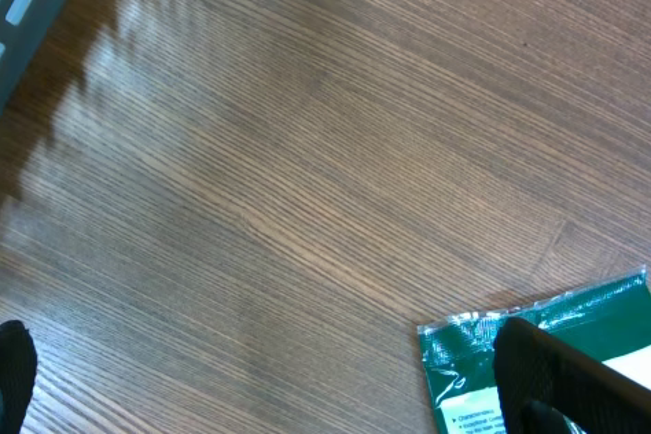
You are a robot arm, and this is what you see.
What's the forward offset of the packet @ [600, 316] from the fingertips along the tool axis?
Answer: Approximately 4.8 in.
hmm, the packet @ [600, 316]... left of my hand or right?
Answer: My answer: right.
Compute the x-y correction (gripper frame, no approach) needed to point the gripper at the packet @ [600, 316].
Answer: Move 7.5 in right and 4.1 in down.
